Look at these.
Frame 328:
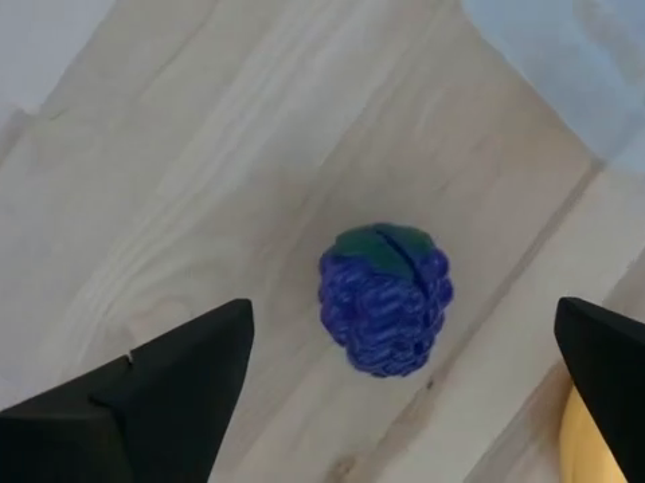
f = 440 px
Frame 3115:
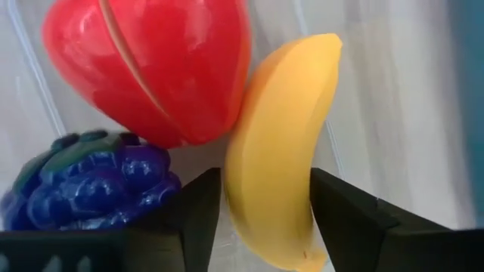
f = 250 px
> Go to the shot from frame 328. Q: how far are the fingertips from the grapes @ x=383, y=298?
0.034 metres
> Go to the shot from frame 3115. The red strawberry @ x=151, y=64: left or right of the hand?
left
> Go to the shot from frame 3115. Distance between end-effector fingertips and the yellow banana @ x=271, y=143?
0.029 metres
